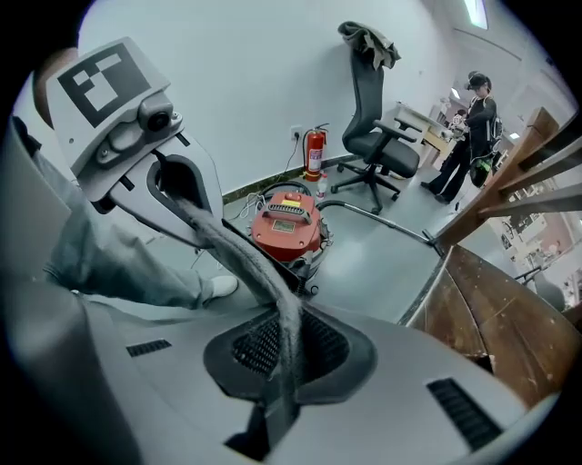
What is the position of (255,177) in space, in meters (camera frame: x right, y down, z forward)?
(-0.314, -0.457, 1.048)

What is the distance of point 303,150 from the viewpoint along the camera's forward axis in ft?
3.468

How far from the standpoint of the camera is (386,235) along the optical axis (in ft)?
3.024

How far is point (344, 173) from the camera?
132.3 centimetres

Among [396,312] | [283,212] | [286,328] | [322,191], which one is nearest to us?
[286,328]

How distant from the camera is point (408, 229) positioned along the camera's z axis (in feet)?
3.142

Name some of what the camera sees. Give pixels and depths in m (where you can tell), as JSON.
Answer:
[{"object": "standing person", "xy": [468, 137]}, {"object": "office chair", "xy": [375, 137]}, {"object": "dust bag", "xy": [244, 259]}, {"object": "fire extinguisher", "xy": [314, 153], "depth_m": 1.010}, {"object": "vacuum cleaner", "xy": [286, 222], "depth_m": 0.417}]

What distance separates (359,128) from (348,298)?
109.2 centimetres

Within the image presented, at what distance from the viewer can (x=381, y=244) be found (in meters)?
0.879

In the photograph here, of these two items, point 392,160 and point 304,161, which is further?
point 304,161

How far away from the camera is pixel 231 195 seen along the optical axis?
40.95 inches

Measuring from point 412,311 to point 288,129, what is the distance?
56.34 inches

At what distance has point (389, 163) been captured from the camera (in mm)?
700

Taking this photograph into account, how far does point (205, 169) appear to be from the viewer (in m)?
0.115

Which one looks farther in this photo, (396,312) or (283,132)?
(283,132)

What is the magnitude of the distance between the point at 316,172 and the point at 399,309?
1214 millimetres

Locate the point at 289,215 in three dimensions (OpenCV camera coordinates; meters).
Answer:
(-0.012, -0.053, 0.402)

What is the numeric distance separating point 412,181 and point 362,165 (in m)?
0.744
